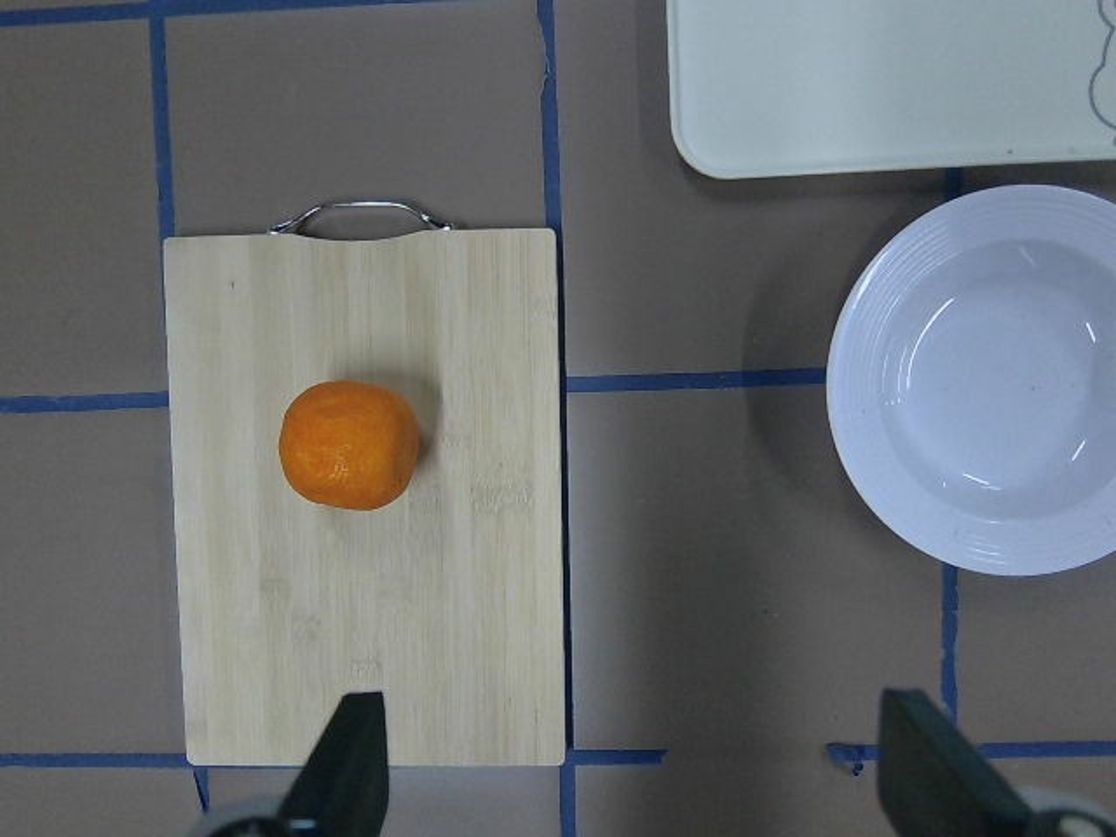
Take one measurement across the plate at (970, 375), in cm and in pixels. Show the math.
Actual size ~ 21.3 cm
Opposite edges: (971, 196), (971, 569)
Apparent size = 569 - 196 = 373 px
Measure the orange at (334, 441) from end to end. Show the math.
Actual size ~ 7.5 cm
Opposite edges: (281, 431), (417, 458)
Apparent size = sqrt((417 - 281)**2 + (458 - 431)**2) = 139 px
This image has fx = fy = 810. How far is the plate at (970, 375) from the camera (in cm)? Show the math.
Depth = focal length * actual size / apparent size = 810 * 21.3 / 373 = 46.3 cm
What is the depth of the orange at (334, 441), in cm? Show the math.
Depth = focal length * actual size / apparent size = 810 * 7.5 / 139 = 43.7 cm
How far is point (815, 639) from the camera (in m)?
0.51
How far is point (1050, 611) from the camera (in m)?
0.50
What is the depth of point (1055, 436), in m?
0.49
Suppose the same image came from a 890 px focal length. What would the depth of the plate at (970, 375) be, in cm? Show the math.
Depth = focal length * actual size / apparent size = 890 * 21.3 / 373 = 50.8 cm
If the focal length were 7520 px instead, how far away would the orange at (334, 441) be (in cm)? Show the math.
Depth = focal length * actual size / apparent size = 7520 * 7.5 / 139 = 405.8 cm
